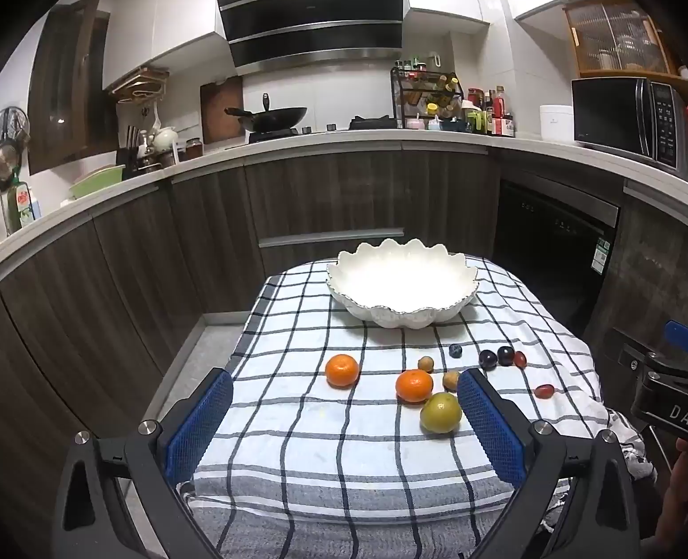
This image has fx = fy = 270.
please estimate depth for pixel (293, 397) 33.0 centimeters
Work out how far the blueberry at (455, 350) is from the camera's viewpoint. 37.3 centimeters
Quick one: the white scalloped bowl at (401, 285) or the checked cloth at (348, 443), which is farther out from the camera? The white scalloped bowl
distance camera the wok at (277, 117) 100.3 centimeters
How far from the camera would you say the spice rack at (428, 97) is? 112.9 centimeters
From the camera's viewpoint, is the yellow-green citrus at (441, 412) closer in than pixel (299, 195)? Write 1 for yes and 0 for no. 1
